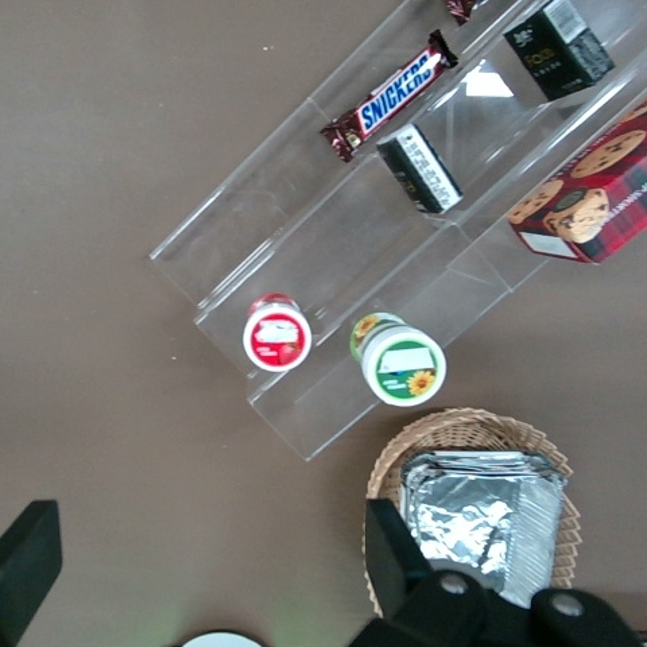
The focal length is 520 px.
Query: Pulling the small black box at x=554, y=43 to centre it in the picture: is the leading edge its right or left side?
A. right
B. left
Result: B. left
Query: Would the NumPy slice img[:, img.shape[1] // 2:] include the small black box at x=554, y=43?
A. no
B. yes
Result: B. yes
